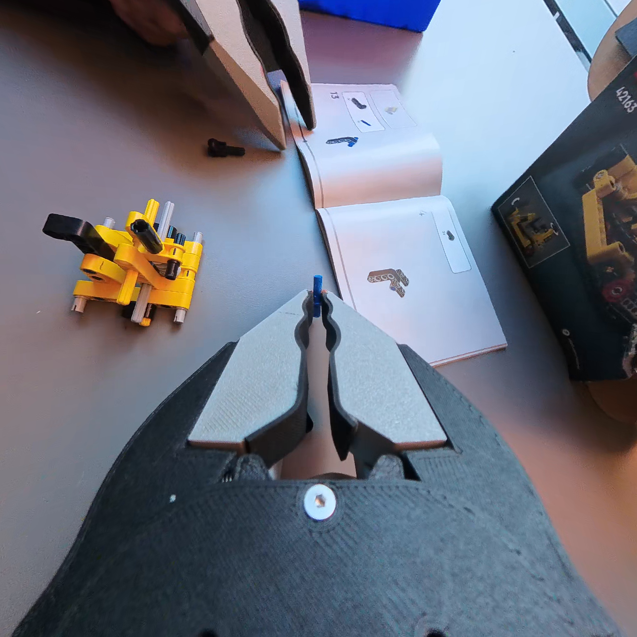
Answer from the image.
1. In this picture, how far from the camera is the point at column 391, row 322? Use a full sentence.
The photo places the point at column 391, row 322 at a depth of 167mm.
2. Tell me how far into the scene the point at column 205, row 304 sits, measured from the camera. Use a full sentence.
The estimated depth of the point at column 205, row 304 from the camera is 153mm.
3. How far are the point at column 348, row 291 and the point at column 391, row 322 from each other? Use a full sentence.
In the real scene, the point at column 348, row 291 and the point at column 391, row 322 are separated by 34mm, point to point.
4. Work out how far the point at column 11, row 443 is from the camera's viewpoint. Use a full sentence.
The camera is separated from the point at column 11, row 443 by 120mm.
